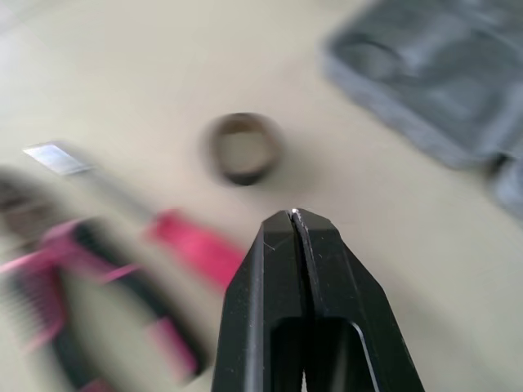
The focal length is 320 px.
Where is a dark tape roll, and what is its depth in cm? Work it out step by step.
Position in the image: (249, 124)
Opposite edges: (210, 151), (281, 147)
Size in the image = sqrt((281 - 210)^2 + (151 - 147)^2) = 71 px
Actual size ≈ 4.2 cm
Depth = focal length * actual size / size in the image = 320 * 4.2 / 71 = 18.9 cm
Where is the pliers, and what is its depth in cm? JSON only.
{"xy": [73, 245], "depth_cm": 15.6}
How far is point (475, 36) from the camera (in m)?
0.230
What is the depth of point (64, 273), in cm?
15.6
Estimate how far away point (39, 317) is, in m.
0.151
